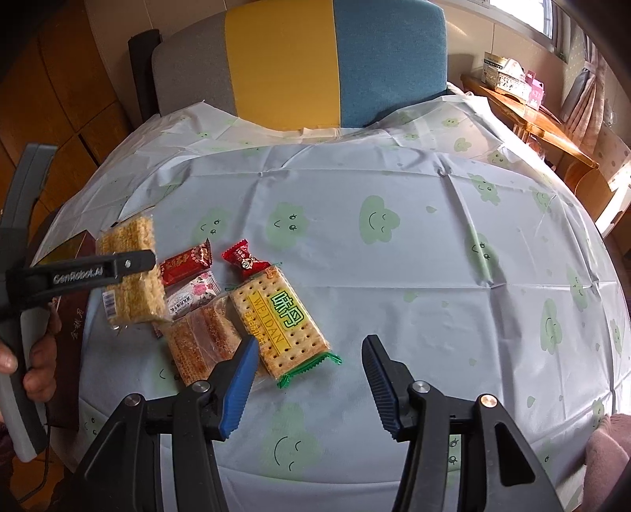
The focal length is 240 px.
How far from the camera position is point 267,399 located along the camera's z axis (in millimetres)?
168

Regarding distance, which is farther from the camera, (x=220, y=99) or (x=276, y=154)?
(x=220, y=99)

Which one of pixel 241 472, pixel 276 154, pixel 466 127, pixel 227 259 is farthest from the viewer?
pixel 466 127

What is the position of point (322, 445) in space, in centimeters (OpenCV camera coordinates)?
(0.9, 12.5, 14.6)

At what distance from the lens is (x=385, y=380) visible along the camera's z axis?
7.6 centimetres

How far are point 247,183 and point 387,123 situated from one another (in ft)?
1.967

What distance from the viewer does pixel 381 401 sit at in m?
0.075

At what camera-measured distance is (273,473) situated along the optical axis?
135 millimetres

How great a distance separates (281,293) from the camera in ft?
0.643

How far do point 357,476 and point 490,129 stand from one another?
683 mm

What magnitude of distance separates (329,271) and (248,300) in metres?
0.078

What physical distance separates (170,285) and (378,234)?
0.734 ft

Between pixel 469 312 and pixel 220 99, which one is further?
pixel 220 99

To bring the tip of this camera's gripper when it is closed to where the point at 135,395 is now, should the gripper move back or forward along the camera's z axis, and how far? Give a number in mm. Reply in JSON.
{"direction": "back", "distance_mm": 69}

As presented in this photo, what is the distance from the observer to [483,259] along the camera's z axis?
0.208 meters

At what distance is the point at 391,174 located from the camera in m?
0.282

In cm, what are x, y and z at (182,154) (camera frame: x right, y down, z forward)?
(-25.3, -23.9, 39.1)

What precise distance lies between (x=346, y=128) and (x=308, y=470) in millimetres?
866

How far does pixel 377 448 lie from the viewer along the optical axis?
14.0 cm

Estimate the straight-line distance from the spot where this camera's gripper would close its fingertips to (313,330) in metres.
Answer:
0.048

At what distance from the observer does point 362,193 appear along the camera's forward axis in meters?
0.269

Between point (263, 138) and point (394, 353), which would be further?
point (263, 138)

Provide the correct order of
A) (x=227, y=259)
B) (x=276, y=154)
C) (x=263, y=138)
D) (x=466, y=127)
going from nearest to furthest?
(x=227, y=259)
(x=276, y=154)
(x=466, y=127)
(x=263, y=138)

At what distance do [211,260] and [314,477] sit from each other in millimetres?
213

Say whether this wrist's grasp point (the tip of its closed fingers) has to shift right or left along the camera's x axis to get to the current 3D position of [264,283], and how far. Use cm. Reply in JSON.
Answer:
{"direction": "left", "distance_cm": 4.0}

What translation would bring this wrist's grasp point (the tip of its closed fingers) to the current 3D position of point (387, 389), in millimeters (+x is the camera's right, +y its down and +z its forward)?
(25, 2, -57)

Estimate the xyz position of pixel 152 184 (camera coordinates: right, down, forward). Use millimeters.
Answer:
(-266, -153, 325)
